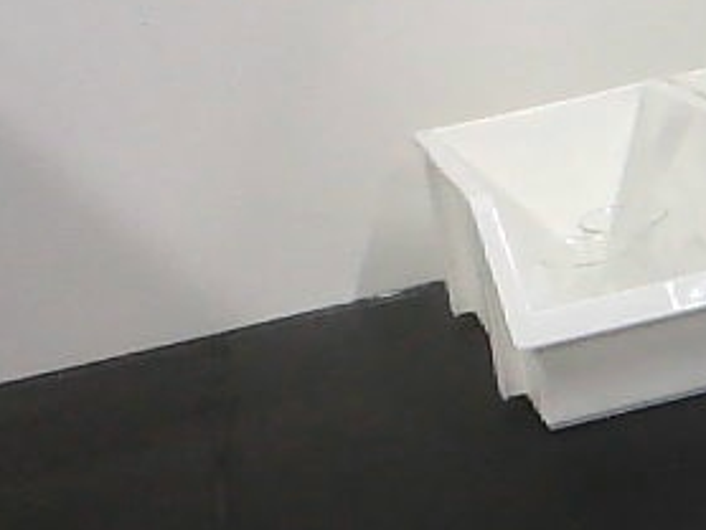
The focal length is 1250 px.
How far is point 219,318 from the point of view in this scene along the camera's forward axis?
0.823m

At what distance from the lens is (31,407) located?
74.8cm

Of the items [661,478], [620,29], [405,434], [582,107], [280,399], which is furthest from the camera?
[620,29]

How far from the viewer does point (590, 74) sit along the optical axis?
80.6 centimetres

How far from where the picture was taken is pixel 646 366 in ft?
1.862

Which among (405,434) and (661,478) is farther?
(405,434)

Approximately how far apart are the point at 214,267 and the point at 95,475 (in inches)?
8.36

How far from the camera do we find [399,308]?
2.575 ft

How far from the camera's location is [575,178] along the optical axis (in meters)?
0.746

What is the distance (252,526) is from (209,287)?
29.1 cm

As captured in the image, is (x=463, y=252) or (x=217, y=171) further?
(x=217, y=171)

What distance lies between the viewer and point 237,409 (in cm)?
67.8

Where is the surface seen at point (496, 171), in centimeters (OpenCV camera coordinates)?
(8.7, -5.7, 74.9)

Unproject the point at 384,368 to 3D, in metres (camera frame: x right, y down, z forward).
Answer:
(0.018, 0.057, 0.690)

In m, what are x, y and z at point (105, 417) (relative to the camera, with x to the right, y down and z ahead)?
(-0.139, 0.086, 0.709)

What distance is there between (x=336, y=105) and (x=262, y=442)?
0.840 feet

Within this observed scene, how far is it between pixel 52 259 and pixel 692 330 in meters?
0.425

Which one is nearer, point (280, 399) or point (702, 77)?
point (280, 399)

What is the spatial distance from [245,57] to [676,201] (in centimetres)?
28.4

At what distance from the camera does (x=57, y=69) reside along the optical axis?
0.777m

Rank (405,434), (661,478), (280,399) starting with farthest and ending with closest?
(280,399), (405,434), (661,478)

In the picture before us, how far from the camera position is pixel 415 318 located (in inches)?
29.84

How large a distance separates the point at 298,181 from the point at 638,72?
0.763ft
